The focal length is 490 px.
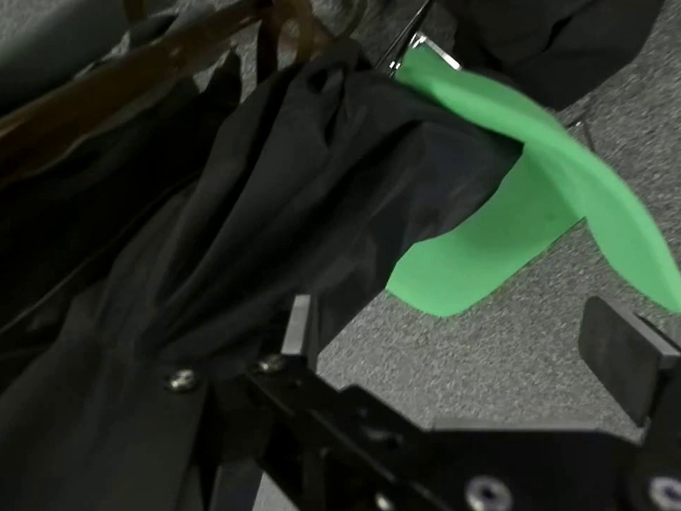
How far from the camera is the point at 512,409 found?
209.4 cm

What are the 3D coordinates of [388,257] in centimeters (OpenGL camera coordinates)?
(5.3, -0.2, -52.9)

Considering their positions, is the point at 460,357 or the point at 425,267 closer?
the point at 425,267

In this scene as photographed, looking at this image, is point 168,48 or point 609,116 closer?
point 168,48

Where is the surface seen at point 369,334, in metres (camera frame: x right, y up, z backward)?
(0.124, -0.329, -2.018)

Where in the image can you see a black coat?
(305, 191)

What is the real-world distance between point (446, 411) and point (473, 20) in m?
1.692

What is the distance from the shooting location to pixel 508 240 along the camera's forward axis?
1.035 meters

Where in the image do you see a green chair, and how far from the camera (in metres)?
(618,205), 0.574 metres

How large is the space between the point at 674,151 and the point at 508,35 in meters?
0.687

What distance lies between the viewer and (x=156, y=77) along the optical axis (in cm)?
55.5

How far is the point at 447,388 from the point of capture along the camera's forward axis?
6.907 feet

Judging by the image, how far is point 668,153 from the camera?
134.2 cm

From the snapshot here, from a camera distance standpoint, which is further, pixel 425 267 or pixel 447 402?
pixel 447 402

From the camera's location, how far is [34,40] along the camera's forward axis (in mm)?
561

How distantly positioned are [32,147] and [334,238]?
0.257 m

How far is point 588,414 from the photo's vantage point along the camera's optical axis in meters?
2.021

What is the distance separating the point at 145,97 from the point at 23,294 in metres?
0.266

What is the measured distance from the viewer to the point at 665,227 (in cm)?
147.5
